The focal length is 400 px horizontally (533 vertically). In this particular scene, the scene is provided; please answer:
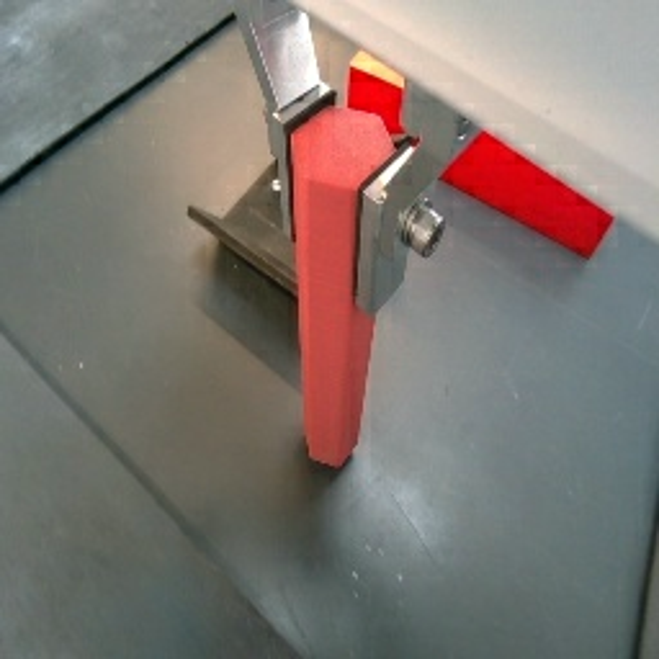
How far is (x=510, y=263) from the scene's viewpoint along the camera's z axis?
315 millimetres

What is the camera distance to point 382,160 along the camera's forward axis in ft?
0.411

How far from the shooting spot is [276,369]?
0.270 meters

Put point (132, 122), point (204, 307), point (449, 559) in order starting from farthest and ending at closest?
point (132, 122), point (204, 307), point (449, 559)

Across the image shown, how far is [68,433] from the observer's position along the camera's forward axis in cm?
22.6

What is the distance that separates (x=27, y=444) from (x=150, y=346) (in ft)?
0.279

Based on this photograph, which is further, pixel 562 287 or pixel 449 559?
pixel 562 287

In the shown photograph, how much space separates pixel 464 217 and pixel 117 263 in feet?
0.919

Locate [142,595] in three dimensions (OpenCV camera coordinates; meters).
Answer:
(-0.079, 0.088, 0.175)

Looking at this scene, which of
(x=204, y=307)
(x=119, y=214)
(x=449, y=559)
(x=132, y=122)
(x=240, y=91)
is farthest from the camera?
(x=240, y=91)

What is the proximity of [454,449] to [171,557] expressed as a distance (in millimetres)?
167

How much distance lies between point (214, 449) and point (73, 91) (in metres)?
0.299

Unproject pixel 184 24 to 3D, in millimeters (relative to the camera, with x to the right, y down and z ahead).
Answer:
(-149, -247, 430)

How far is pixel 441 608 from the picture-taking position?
0.691 feet

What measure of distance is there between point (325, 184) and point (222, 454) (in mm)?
164

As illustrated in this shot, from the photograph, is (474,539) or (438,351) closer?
(474,539)

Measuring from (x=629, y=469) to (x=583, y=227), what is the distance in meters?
0.141

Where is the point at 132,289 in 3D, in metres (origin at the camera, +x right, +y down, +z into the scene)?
(-0.140, -0.022, 0.296)

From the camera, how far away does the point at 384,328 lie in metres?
0.286

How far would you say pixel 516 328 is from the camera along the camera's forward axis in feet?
0.948

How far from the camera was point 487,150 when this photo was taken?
1.046ft

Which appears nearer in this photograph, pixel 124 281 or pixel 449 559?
pixel 449 559

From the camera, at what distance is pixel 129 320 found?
28.4 cm
